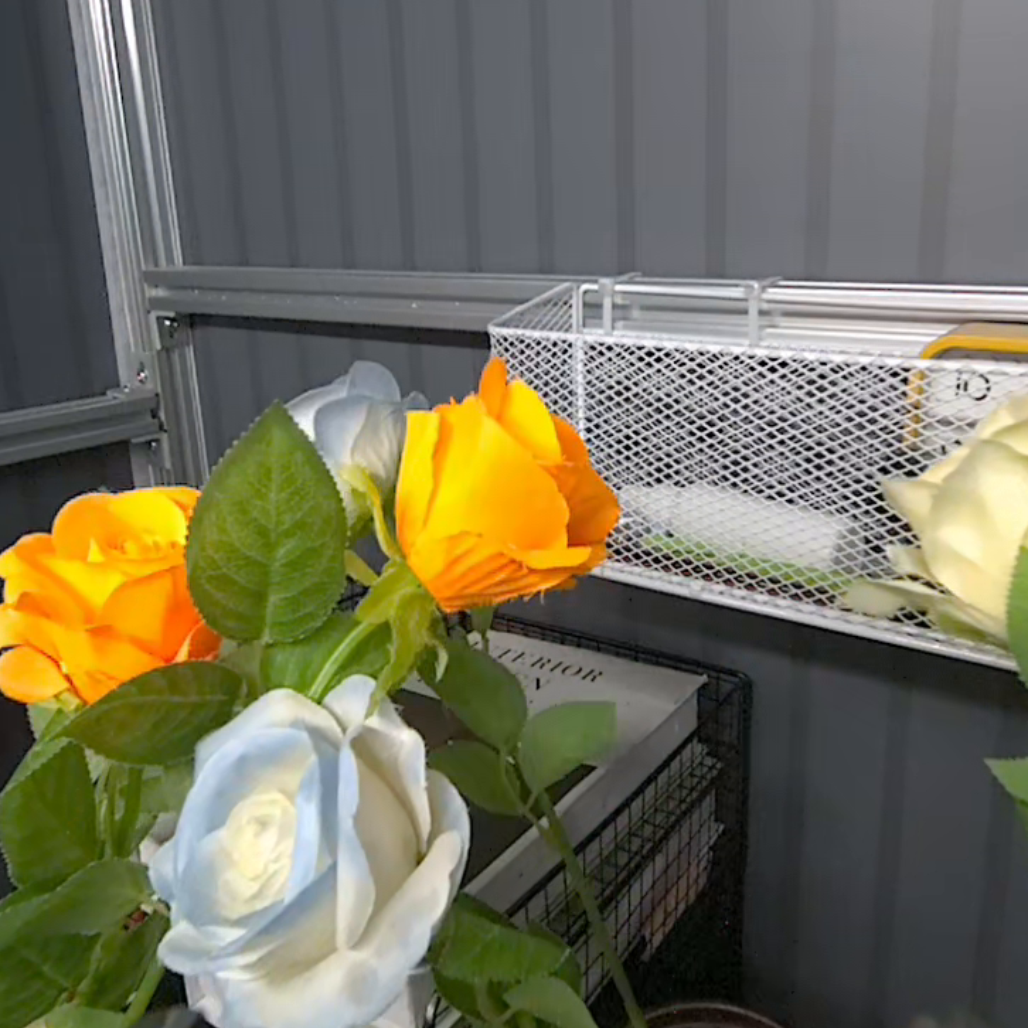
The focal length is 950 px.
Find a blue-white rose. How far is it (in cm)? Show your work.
Pixel: (309, 865)
Opposite edges: (207, 738), (399, 997)
Size in the image = √((399 - 207)² + (997 - 738)²) = 322 px
Real size ≈ 7.8 cm
Distance = focal length × real size / size in the image = 950 × 7.8 / 322 = 23.0 cm
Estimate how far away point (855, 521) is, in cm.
40.0
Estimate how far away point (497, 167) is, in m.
0.574
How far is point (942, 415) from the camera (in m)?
0.385
